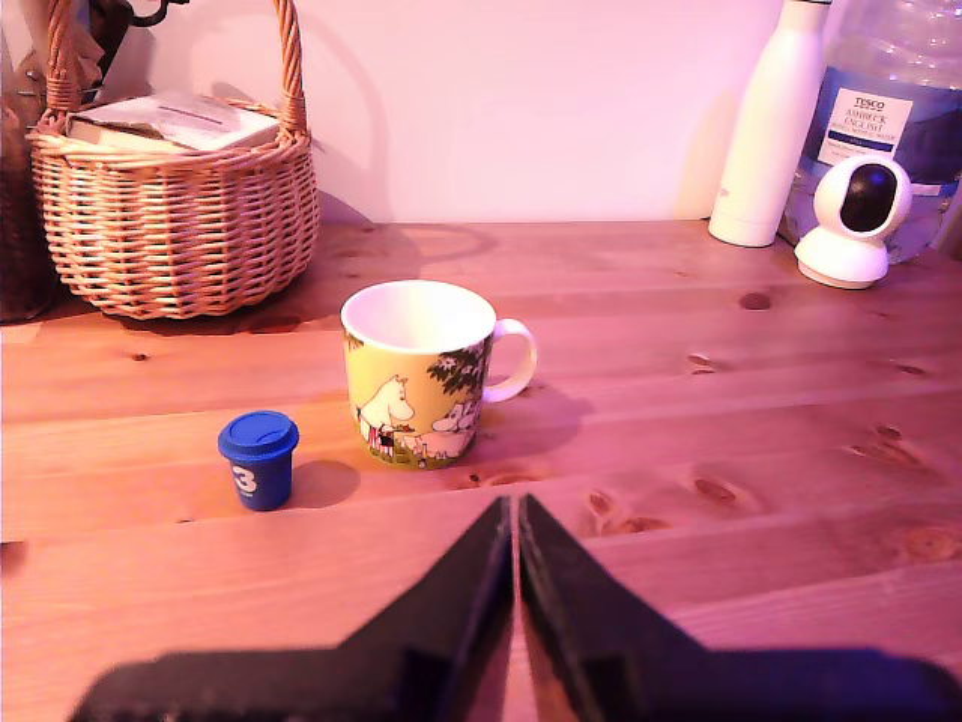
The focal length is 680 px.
How long would the dark-blue coffee capsule be if I held it up to a ruler?
approx. 5 centimeters
Please work out how wide the dark-blue coffee capsule is.
approx. 3 centimeters
Is the coffee cup small enough across to fit a 30 centimeters opening?
yes
Distance of the dark-blue coffee capsule from the lens?
approx. 31 centimeters
What is the direct line distance between the coffee cup at (424, 373) and the wooden table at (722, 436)?
approx. 20 centimeters
